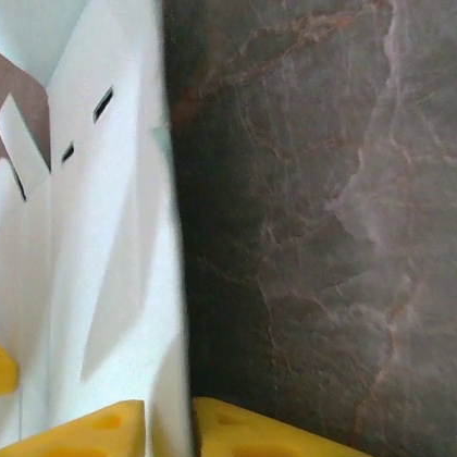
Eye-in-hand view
In the wrist image, what vertical offset does the card at (108,272) have from the end effector's pointing axis?
Answer:
Up: 6 millimeters
Operator check: the card at (108,272) left or right of TCP?
Answer:
Left
After going 23 millimeters forward, am I still short of the card at (108,272)?
Answer:
Yes
